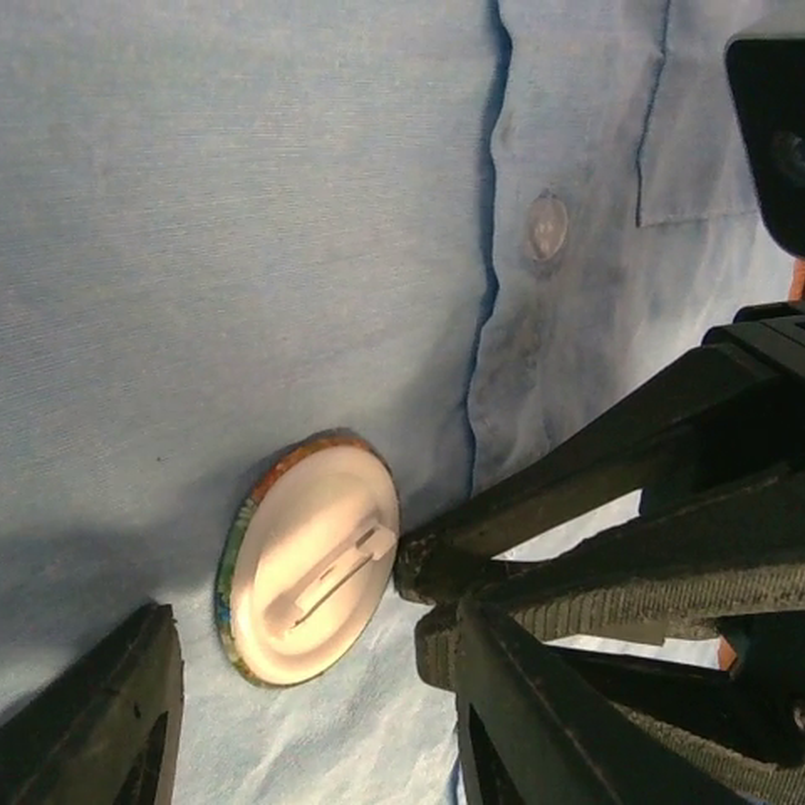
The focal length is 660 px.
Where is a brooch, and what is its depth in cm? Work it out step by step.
Pixel: (309, 559)
Edge pixels: (250, 676), (367, 442)
Size in pixels = sqrt((367 - 250)^2 + (676 - 442)^2) = 262 px
True size: about 4.3 cm
Distance from the camera = focal length * true size / size in pixels = 660 * 4.3 / 262 = 10.8 cm
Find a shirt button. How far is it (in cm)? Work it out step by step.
Pixel: (545, 223)
Edge pixels: (547, 193), (547, 260)
Size in pixels = 260 - 193 = 67 px
True size: about 1.4 cm
Distance from the camera = focal length * true size / size in pixels = 660 * 1.4 / 67 = 13.8 cm
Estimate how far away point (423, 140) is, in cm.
10.5
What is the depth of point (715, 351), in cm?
13.1
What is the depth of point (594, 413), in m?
0.18
